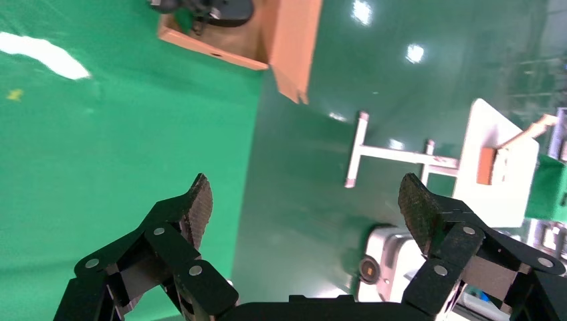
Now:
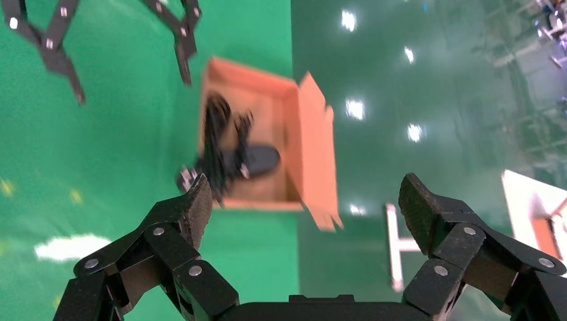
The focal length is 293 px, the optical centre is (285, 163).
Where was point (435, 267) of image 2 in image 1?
on the gripper
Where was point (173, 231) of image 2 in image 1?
on the gripper
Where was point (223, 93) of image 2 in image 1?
out of view
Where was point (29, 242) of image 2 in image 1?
out of view
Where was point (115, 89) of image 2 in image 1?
out of view
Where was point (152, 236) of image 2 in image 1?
on the gripper
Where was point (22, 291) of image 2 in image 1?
out of view
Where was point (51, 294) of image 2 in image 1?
out of view
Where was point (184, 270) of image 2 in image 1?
on the gripper
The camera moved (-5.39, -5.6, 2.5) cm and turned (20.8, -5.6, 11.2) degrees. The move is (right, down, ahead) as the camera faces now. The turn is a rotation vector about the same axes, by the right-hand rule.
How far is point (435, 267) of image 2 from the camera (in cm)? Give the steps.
In image 1: it moves with the camera, so can't triangulate
Depth by eye ~ 8.1 cm
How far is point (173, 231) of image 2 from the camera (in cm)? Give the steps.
In image 1: it moves with the camera, so can't triangulate
Depth by eye ~ 9.9 cm
